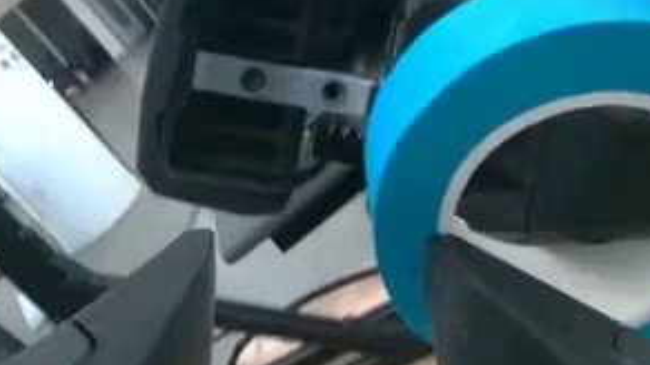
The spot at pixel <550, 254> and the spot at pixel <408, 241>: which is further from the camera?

The spot at pixel <550, 254> sits farther back.

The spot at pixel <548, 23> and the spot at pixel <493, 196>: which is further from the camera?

The spot at pixel <493, 196> sits farther back.

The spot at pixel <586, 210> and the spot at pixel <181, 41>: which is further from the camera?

The spot at pixel <181, 41> sits farther back.

